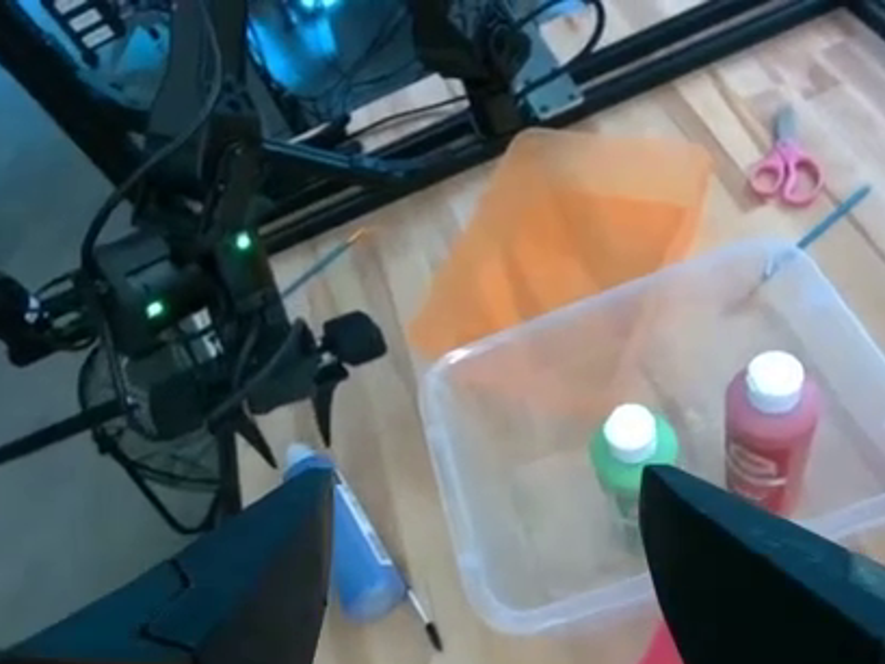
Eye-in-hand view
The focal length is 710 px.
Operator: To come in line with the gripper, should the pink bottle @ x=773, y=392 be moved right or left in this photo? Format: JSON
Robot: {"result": "left"}
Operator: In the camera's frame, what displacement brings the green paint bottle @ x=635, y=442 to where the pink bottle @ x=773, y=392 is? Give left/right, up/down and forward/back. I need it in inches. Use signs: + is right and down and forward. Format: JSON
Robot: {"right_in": 2.8, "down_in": -1.1, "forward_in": -0.4}
